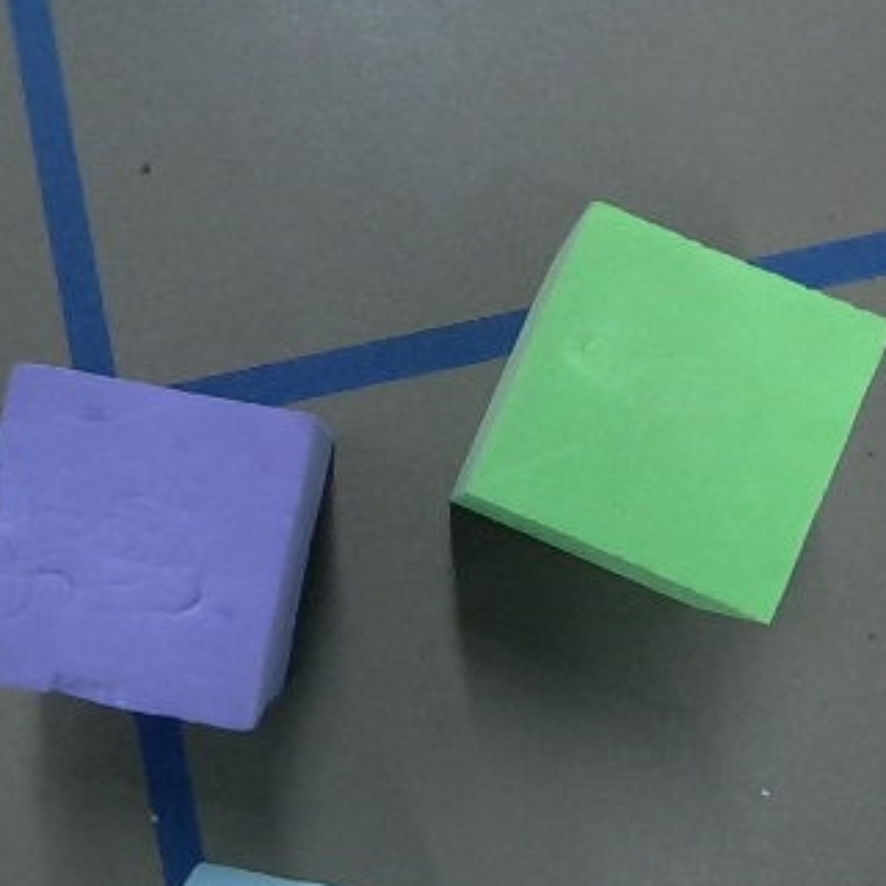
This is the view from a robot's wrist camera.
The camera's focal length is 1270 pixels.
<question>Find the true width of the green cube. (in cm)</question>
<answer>5.4</answer>
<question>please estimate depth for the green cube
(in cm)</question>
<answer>20.6</answer>
